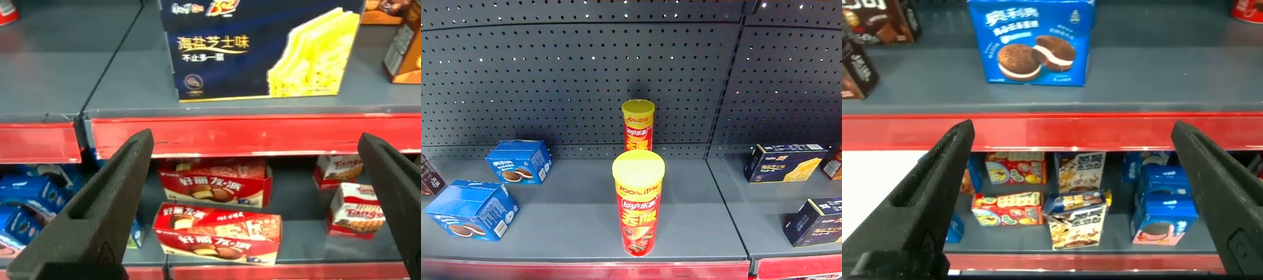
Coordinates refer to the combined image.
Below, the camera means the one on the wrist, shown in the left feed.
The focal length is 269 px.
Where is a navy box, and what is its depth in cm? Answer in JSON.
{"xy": [265, 45], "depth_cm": 23.2}
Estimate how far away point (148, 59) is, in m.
0.331
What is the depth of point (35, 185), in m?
0.556
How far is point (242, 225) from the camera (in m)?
0.514
